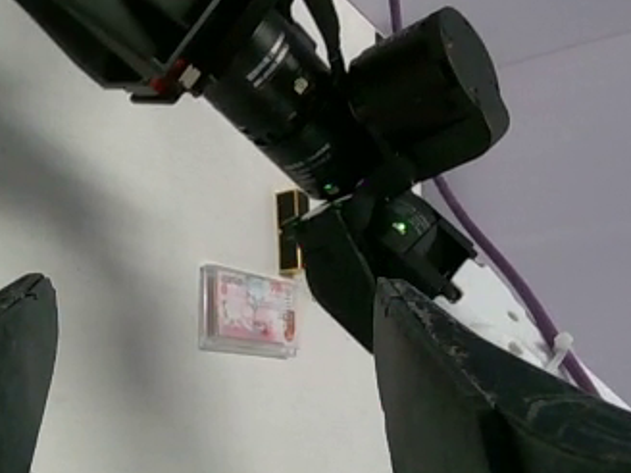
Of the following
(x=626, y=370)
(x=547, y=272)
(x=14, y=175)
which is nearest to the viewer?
(x=14, y=175)

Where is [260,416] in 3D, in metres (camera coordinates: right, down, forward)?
(-0.046, 0.146, 0.619)

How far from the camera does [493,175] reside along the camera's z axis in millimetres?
995

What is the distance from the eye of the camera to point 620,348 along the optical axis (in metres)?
0.866

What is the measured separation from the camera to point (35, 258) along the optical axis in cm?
44.8

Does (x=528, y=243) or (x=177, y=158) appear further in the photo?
(x=528, y=243)

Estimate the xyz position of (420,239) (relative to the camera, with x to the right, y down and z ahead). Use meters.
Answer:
(0.051, 0.001, 0.385)

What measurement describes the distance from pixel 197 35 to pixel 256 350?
0.357 meters

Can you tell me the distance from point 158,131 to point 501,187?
55.0 cm

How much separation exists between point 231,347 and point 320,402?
13.7 centimetres

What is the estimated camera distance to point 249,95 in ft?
1.143

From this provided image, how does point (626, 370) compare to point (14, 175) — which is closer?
point (14, 175)

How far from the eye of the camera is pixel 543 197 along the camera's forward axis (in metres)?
0.953

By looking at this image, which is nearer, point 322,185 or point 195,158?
point 322,185

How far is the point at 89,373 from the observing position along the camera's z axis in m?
0.470

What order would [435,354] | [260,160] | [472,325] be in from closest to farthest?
[435,354] < [472,325] < [260,160]

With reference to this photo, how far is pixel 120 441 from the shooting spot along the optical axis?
0.485 m

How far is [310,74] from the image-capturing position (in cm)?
36.0

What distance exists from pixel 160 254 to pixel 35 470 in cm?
17.7

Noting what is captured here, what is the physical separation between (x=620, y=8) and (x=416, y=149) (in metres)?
0.653

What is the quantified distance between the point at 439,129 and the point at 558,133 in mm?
659

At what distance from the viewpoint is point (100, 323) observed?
486 millimetres

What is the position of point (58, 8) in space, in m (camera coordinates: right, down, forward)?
(-0.115, -0.102, 0.325)
